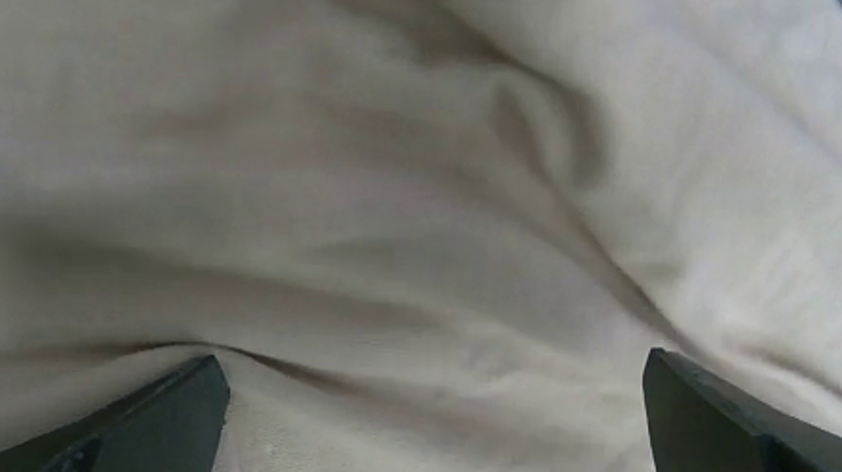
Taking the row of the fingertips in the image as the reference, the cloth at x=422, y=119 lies above it.
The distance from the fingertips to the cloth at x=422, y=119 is 0.052 m.
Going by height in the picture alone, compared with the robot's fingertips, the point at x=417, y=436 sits lower.
